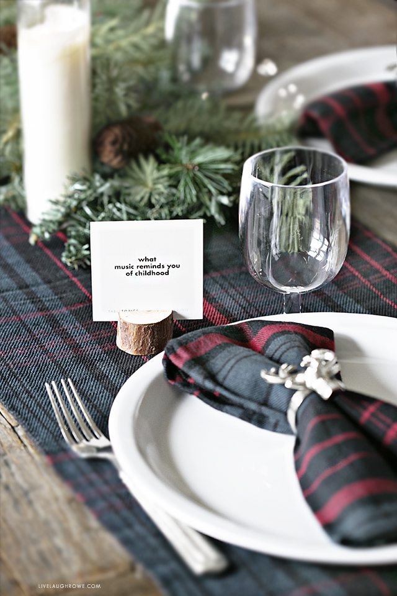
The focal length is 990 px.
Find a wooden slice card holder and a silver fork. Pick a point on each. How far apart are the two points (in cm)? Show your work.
Wooden slice card holder: at (144, 331), depth: about 70.4 cm
Silver fork: at (103, 449), depth: about 62.1 cm
Gap across the image: about 7.5 cm
Depth gap = 70.4 - 62.1 = 8.3 cm
Straight-line distance = sqrt(gap across the image^2 + depth gap^2) = sqrt(7.5^2 + 8.3^2) = 11.2 cm
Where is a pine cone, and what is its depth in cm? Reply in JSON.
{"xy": [126, 140], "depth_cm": 90.4}
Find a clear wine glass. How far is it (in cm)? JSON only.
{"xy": [294, 219], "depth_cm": 66.6}
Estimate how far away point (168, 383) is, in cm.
66.6
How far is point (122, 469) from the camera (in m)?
0.605
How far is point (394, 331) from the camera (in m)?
0.698
